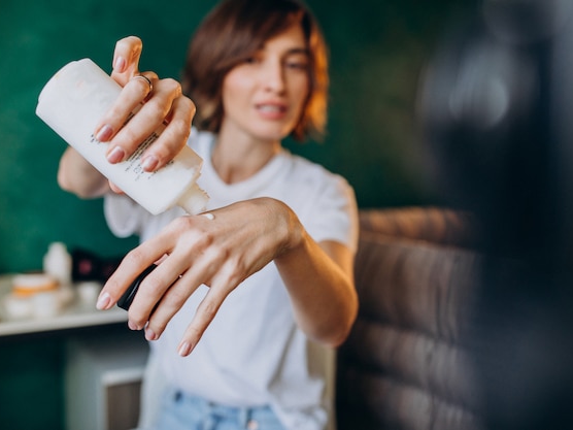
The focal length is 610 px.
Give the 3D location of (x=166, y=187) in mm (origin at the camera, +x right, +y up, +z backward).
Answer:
(-118, 27, -603)

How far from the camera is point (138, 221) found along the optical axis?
1.23m

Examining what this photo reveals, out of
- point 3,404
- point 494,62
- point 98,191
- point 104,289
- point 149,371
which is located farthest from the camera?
point 3,404

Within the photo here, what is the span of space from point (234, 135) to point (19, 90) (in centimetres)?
102

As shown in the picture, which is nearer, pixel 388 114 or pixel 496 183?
pixel 496 183

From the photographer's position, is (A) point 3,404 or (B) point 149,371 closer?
(B) point 149,371

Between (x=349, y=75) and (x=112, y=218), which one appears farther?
(x=349, y=75)

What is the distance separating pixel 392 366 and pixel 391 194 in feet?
4.54

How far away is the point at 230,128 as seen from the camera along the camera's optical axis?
1.28 metres

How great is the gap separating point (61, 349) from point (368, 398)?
102 cm

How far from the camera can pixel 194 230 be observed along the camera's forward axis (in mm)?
538

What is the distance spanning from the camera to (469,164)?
0.39m

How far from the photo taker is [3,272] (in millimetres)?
1976

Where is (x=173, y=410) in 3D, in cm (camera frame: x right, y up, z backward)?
(-21, -37, -116)

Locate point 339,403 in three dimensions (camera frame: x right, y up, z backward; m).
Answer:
(0.17, -0.62, -2.01)

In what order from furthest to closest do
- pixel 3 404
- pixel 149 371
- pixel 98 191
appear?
pixel 3 404, pixel 149 371, pixel 98 191

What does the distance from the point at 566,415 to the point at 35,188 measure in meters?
1.92

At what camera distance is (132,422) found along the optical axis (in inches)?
63.9

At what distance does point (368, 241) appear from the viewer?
1931mm

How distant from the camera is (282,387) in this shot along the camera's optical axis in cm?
112

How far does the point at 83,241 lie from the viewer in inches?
82.7

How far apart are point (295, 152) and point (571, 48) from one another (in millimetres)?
2287

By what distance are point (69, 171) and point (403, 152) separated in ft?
7.40
